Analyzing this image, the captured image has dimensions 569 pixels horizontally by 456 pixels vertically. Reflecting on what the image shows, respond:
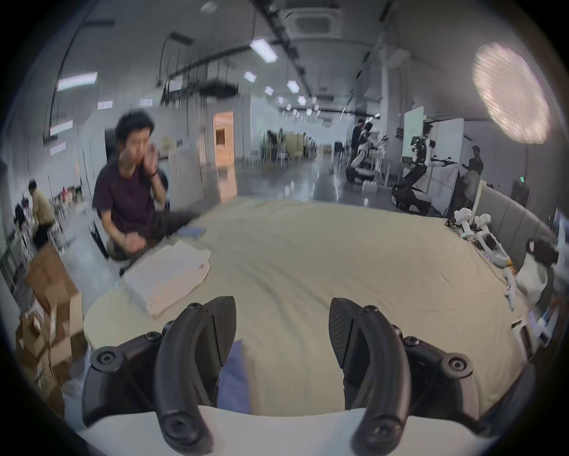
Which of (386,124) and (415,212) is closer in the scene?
(415,212)

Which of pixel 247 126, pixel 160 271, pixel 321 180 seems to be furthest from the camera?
pixel 247 126

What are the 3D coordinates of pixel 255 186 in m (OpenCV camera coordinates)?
(-0.607, -0.876, 3.381)

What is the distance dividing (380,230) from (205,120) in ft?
25.616

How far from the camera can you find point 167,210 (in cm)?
91.1

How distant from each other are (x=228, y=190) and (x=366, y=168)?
3204 mm

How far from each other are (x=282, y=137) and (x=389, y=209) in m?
5.337

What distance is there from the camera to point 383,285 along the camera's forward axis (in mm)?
428

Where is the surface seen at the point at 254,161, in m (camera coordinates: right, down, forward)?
(-1.200, -2.597, 6.166)

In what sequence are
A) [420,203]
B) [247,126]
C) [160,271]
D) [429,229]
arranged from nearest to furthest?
[160,271] < [429,229] < [420,203] < [247,126]

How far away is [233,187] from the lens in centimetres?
335.9

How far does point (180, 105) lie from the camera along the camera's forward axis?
471.6 cm

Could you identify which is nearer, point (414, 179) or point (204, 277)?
point (204, 277)

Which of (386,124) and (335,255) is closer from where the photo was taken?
(335,255)

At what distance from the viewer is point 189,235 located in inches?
26.60

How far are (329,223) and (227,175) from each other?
4.466m

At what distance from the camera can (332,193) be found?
9.975 feet

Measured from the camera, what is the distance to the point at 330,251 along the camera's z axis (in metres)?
0.584

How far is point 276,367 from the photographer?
24.8cm

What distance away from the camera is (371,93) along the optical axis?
4.547 m

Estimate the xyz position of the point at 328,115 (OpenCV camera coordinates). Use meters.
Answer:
(1.701, -4.443, 5.505)

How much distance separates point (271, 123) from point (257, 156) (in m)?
1.662

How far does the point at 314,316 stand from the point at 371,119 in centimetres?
725.5
